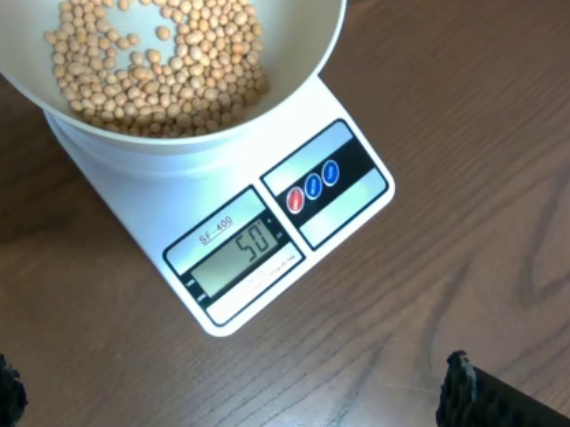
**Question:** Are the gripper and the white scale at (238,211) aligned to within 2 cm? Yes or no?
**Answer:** no

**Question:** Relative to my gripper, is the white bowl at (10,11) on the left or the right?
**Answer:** left

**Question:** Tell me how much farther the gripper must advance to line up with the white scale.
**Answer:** 16.9 cm

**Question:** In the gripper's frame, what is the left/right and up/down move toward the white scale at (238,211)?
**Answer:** right by 0.2 cm, then down by 3.2 cm

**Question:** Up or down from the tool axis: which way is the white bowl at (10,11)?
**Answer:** up

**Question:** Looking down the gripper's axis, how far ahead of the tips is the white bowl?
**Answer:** 16.0 cm

